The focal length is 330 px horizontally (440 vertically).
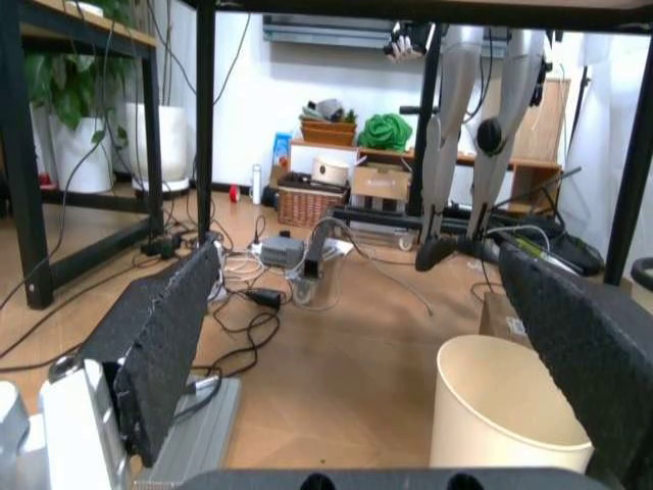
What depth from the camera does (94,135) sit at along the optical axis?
7.585 ft

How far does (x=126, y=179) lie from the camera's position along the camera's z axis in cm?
283.9

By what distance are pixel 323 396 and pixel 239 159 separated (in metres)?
2.17

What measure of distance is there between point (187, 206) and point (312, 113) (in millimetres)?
1028

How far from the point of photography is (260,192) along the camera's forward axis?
2552mm

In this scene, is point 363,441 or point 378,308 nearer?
point 363,441

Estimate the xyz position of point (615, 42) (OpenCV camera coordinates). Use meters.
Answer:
(1.552, -0.827, 1.774)

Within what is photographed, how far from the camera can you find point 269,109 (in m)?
2.65

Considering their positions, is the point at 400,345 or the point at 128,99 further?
the point at 128,99

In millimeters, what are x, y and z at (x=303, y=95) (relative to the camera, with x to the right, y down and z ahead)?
(-177, -896, 2593)

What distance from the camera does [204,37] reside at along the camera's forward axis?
0.90 metres

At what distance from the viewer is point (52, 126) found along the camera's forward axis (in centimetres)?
231.1

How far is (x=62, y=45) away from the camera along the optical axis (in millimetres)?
1541

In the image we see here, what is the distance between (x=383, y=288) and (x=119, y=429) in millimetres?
1459

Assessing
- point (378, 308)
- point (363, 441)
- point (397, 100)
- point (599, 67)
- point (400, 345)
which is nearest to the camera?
point (363, 441)

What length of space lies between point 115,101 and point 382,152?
2035mm

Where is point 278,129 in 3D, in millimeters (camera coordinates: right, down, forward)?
(-388, -719, 2672)

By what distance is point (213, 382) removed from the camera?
812 mm

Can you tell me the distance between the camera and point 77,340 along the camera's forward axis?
0.99 m

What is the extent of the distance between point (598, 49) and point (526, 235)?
35.74 inches

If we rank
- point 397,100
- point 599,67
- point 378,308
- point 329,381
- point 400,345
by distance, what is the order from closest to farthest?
point 329,381
point 400,345
point 378,308
point 599,67
point 397,100

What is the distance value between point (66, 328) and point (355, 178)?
1547 mm

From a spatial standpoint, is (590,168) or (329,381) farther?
(590,168)
